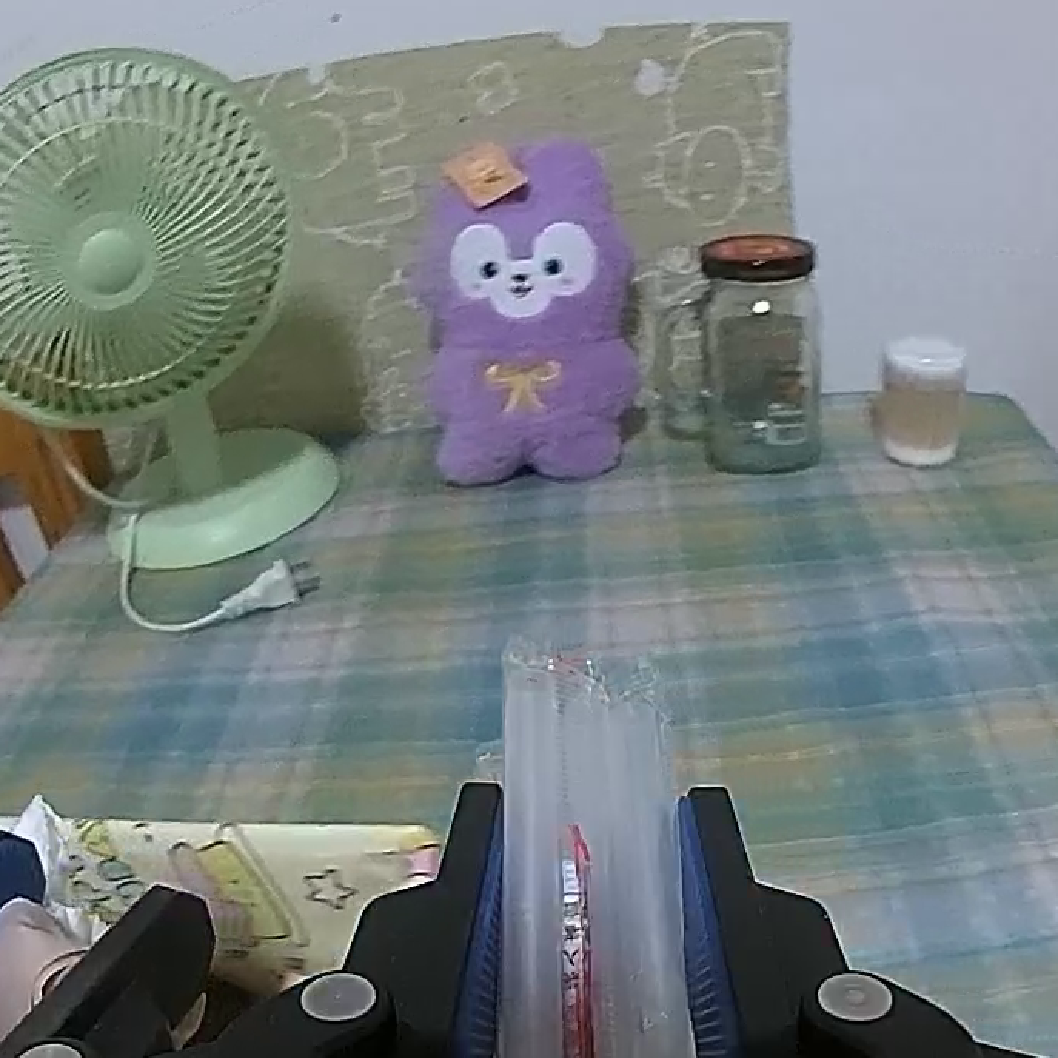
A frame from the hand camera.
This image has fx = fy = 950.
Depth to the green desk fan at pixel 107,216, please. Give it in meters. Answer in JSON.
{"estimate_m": 0.416}

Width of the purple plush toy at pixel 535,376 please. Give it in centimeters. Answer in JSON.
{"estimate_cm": 12.4}

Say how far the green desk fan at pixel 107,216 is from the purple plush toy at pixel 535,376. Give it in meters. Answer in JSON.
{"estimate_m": 0.274}

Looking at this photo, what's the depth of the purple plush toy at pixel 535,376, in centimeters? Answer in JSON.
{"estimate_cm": 57.6}

